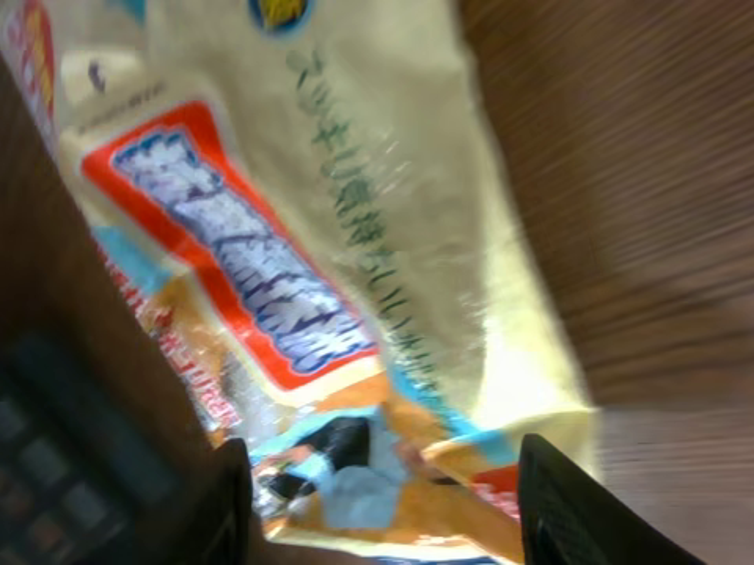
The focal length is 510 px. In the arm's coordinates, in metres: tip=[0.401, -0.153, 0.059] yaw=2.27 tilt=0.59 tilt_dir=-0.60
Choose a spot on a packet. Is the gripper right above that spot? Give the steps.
Packet: at (263, 126)
Where the gripper would land: (477, 341)
Offset right in the picture ≈ -0.058 m
Offset up in the picture ≈ 0.044 m
Picture right, in the arm's axes = (cos(yaw), sin(yaw)) = (cos(2.27), sin(2.27)) = (-0.644, 0.765)
Picture up, in the arm's axes = (-sin(yaw), cos(yaw)) = (-0.765, -0.644)
Move = offset right * picture right + offset up * picture up = -0.058 * (-0.644, 0.765) + 0.044 * (-0.765, -0.644) = (0.004, -0.073) m
Target = tip + move = (0.401, -0.153) + (0.004, -0.073) = (0.405, -0.226) m
Distance to move = sqrt(0.004^2 + (-0.073)^2) = 0.073 m
Lined up (within 0.02 m)? 0.073 >= 0.02, so no
